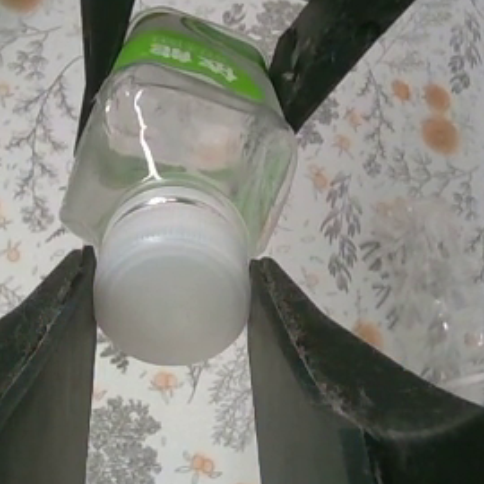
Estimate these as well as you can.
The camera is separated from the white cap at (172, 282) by 14 centimetres.
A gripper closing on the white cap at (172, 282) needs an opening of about 3 centimetres.
